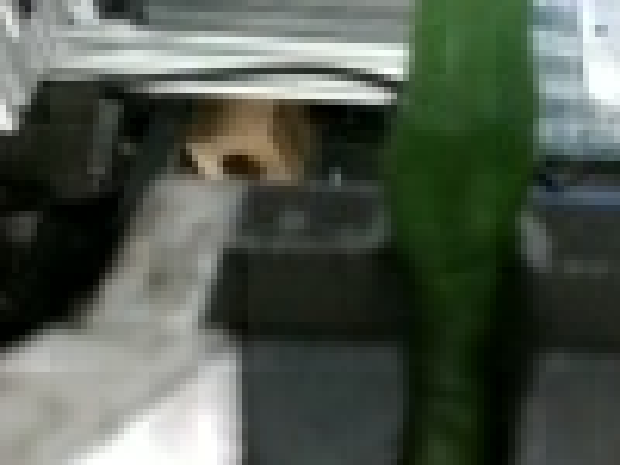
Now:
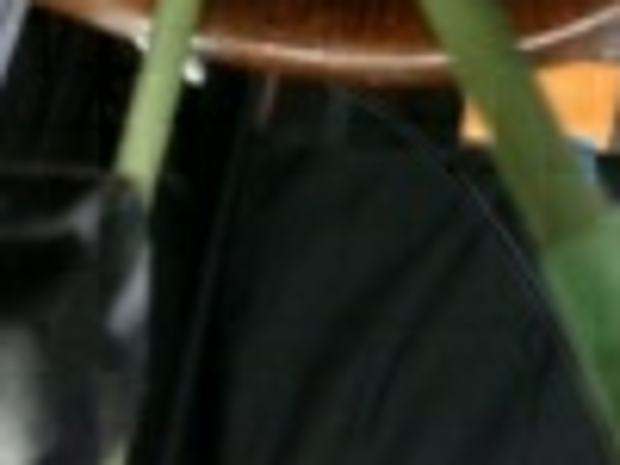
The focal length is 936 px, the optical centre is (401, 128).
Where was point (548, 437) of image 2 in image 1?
out of view
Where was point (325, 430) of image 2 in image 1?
out of view
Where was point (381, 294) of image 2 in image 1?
out of view
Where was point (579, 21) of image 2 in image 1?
out of view
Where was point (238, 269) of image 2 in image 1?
out of view
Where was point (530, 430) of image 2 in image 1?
out of view
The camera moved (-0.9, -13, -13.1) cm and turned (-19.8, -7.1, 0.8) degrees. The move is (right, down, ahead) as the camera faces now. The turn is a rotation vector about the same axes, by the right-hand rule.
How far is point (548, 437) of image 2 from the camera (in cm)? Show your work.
Same point in image 1: out of view, so can't triangulate
Estimated depth ≈ 106.3 cm
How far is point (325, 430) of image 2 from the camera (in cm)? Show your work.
Same point in image 1: out of view, so can't triangulate
Estimated depth ≈ 109.4 cm
